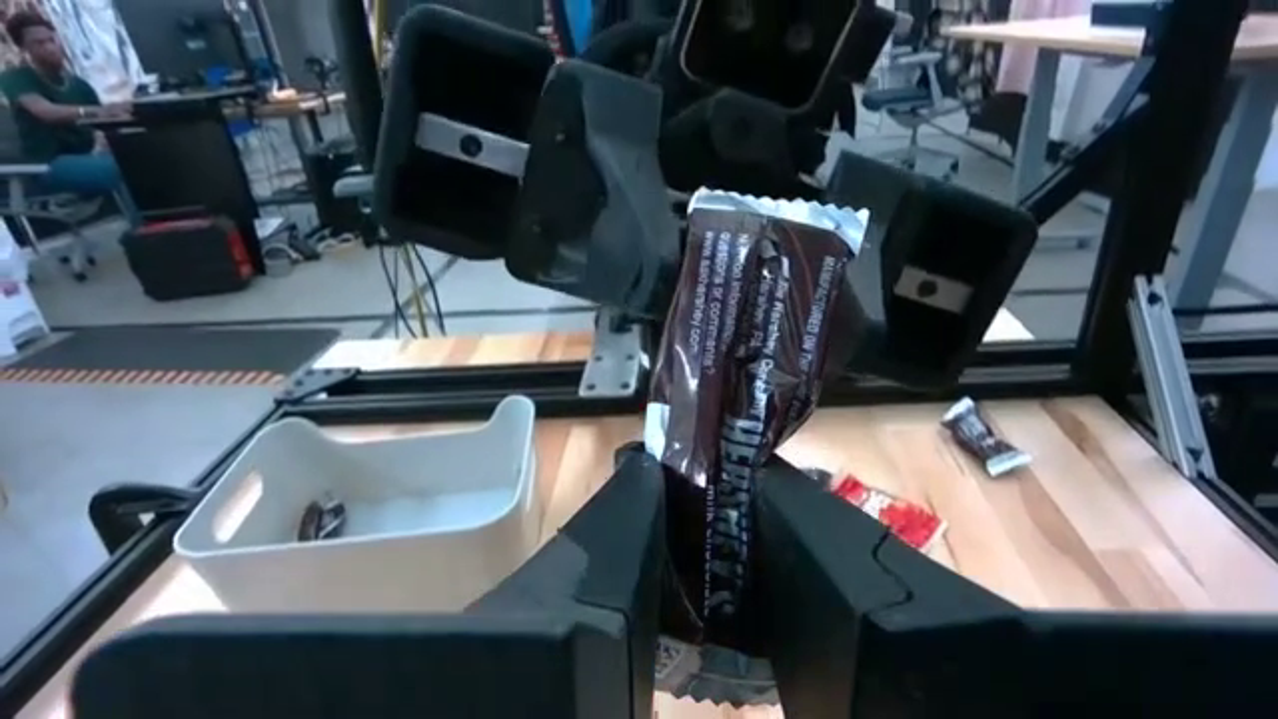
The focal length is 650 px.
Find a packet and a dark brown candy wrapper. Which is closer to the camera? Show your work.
Packet: at (1001, 458), depth ≈ 46.5 cm
Dark brown candy wrapper: at (739, 370), depth ≈ 10.0 cm
Compare the depths: 10.0 < 46.5
Closer to the camera: dark brown candy wrapper
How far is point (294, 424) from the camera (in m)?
0.458
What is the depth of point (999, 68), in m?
3.585
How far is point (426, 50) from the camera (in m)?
0.162
